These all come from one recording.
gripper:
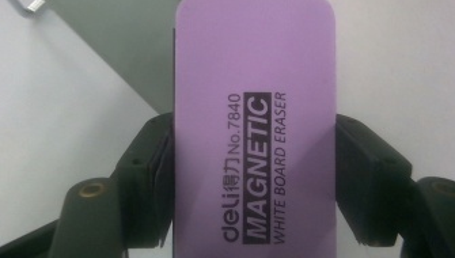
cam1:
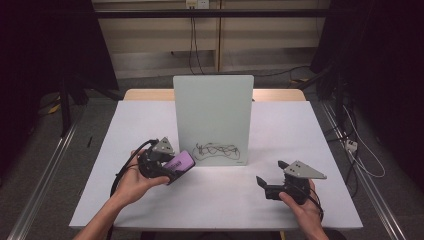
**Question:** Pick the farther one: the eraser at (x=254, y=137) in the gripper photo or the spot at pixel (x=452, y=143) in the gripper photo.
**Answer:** spot at pixel (x=452, y=143) in the gripper photo

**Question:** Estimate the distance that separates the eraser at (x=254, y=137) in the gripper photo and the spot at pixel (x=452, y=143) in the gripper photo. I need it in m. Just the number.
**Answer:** 0.153

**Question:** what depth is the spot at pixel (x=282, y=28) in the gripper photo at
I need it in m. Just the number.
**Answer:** 0.083

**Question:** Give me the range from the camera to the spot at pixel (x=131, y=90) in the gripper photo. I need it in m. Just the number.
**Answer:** 0.182

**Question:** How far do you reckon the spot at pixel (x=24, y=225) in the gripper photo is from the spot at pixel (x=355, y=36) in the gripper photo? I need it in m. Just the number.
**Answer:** 0.228

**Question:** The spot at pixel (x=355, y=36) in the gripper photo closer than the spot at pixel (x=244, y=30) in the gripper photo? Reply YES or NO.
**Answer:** NO.

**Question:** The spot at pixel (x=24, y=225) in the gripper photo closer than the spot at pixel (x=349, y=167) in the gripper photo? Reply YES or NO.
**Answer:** NO.

